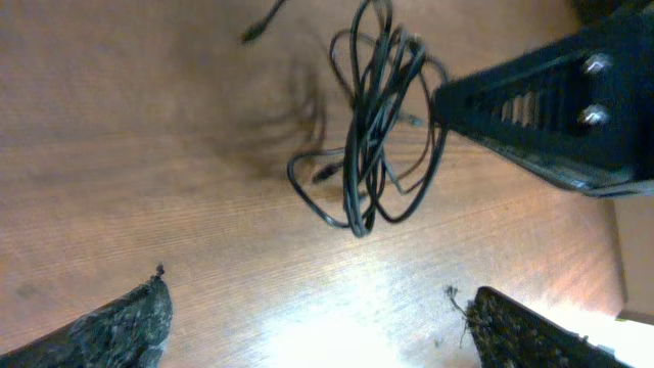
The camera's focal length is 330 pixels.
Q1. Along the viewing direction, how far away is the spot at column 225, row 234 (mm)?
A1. 220

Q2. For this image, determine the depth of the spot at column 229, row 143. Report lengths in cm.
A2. 22.9

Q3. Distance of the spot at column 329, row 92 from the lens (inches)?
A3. 11.3

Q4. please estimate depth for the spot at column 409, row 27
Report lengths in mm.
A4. 368

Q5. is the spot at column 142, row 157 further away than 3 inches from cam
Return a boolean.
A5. True

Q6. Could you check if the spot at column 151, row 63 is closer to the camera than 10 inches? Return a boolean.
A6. True

